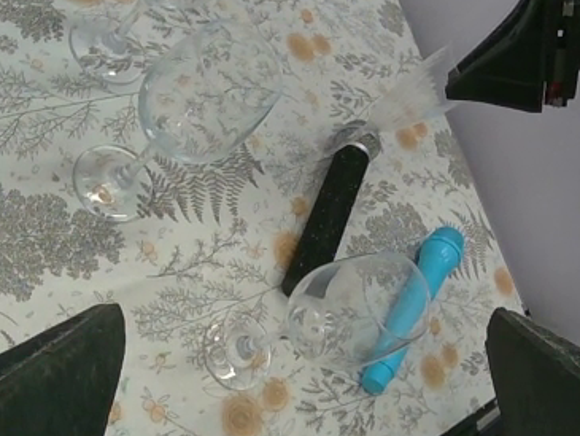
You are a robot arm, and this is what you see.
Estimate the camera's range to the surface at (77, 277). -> 48.1 centimeters
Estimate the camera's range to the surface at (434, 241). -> 71.9 centimeters
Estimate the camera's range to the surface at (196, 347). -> 52.1 centimeters
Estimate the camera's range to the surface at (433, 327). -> 71.7 centimeters
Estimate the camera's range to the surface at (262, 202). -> 62.3 centimeters
